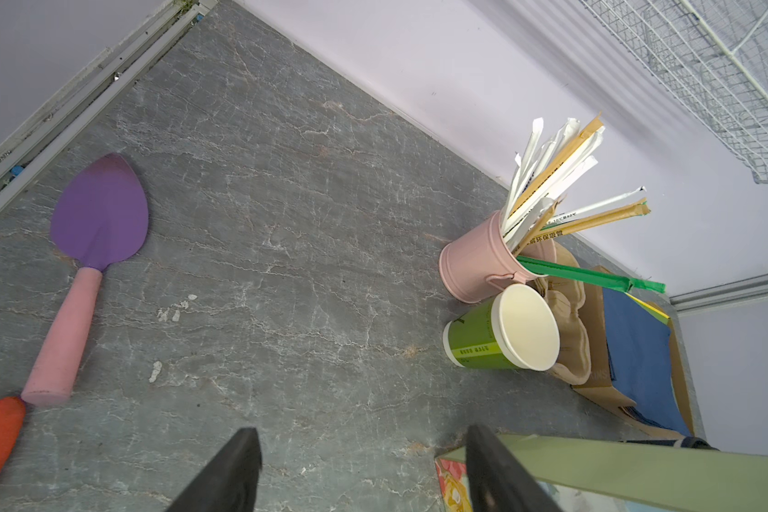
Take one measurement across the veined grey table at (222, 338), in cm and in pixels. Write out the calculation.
Physical size ≈ 68.3 cm
Edge pixels: (10, 458), (496, 184)
Apparent size = √((496 - 10)² + (458 - 184)²) = 558 px
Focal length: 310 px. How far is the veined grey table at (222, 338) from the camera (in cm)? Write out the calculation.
Distance = focal length × physical size / apparent size = 310 × 68.3 / 558 = 37.9 cm
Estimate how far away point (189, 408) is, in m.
0.28
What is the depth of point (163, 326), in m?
0.29
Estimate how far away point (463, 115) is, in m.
0.55
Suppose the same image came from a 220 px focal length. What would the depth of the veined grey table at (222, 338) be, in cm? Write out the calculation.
Distance = focal length × physical size / apparent size = 220 × 68.3 / 558 = 26.9 cm
